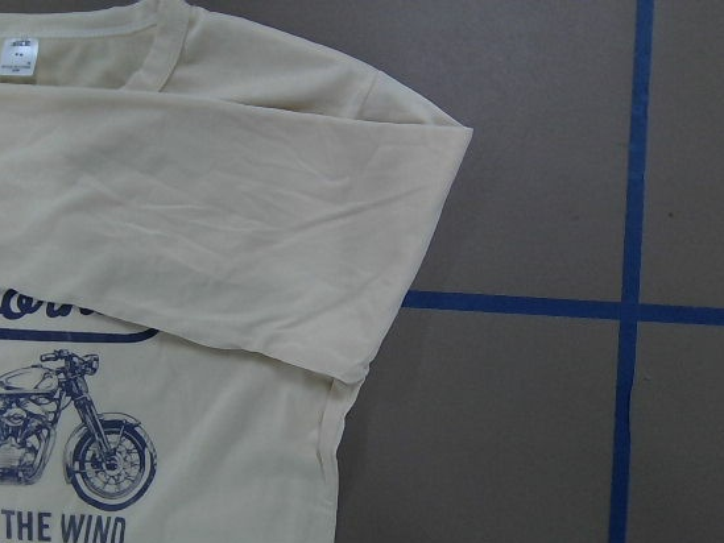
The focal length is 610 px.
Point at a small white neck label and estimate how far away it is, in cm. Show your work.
Position in the image: (17, 58)
Edges: (17, 38), (17, 75)
Size in pixels = 75 - 38 = 37 px
Actual size ≈ 2.2 cm
Depth = focal length × actual size / size in pixels = 610 × 2.2 / 37 = 36.3 cm
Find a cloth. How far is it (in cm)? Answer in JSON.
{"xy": [176, 224], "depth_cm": 34.8}
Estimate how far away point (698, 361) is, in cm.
35.0
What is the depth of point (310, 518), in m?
0.344
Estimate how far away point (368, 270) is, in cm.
34.1
